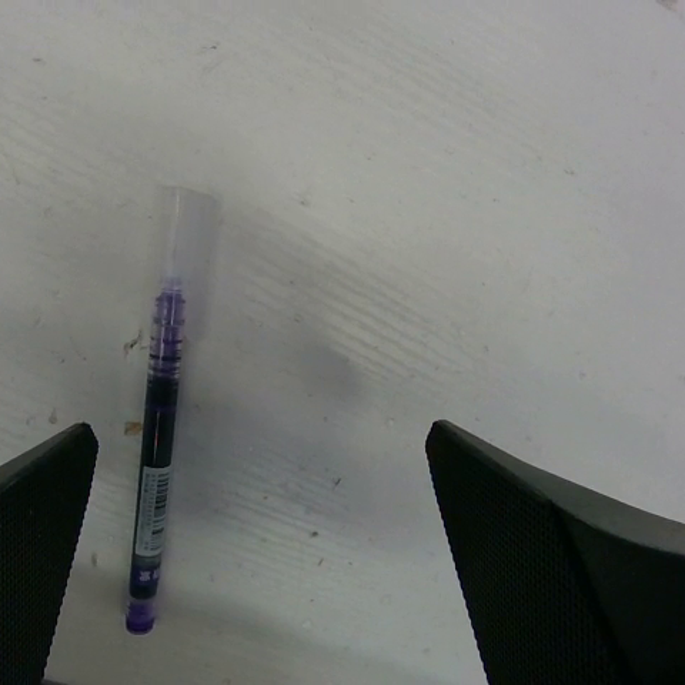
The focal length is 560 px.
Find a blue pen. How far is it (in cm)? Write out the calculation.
Pixel: (190, 207)
Edge pixels: (141, 633), (191, 191)
Apparent size = sqrt((191 - 141)^2 + (633 - 191)^2) = 445 px
Physical size: about 14.2 cm
Distance from the camera = focal length * physical size / apparent size = 560 * 14.2 / 445 = 17.9 cm
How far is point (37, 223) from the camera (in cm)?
16.1
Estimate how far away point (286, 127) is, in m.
0.165
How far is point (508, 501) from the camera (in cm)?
9.8
